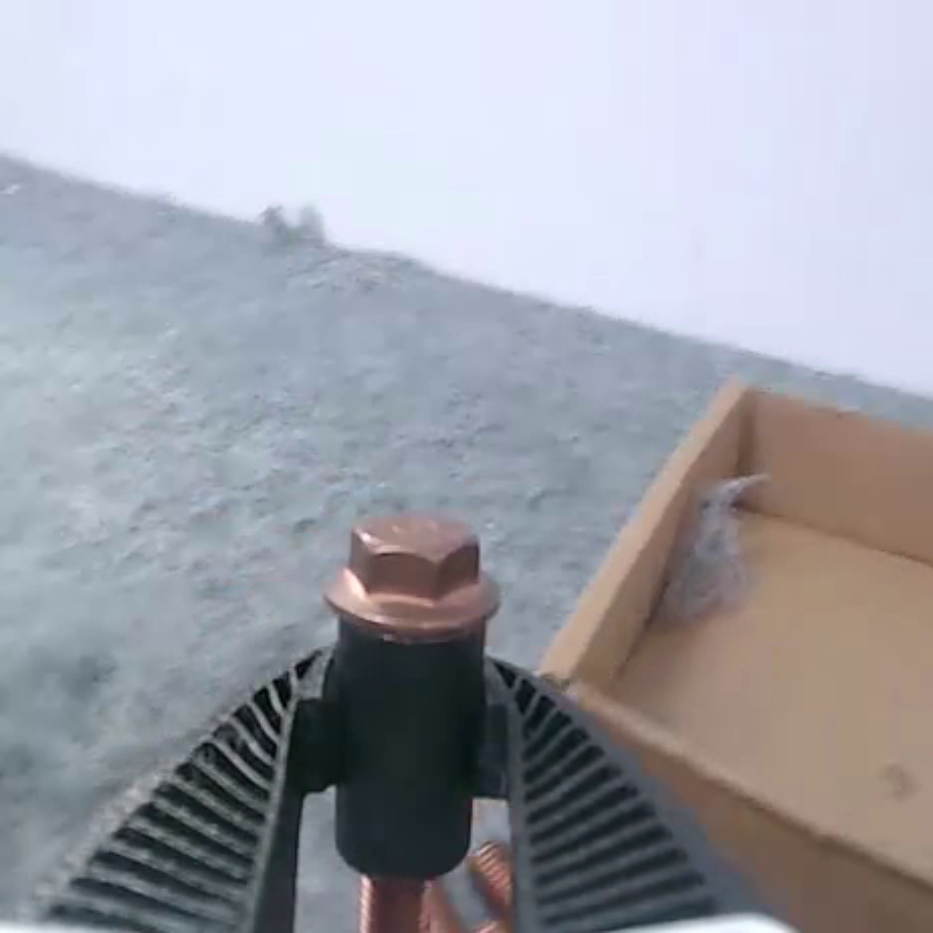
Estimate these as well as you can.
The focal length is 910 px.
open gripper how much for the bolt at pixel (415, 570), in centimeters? That'd be about 1.9 centimeters.
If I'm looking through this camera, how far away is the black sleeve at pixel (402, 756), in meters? Around 0.116 meters.
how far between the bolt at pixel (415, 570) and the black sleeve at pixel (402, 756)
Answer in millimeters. 25 millimeters
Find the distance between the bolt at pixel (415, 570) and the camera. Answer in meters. Roughly 0.110 meters.
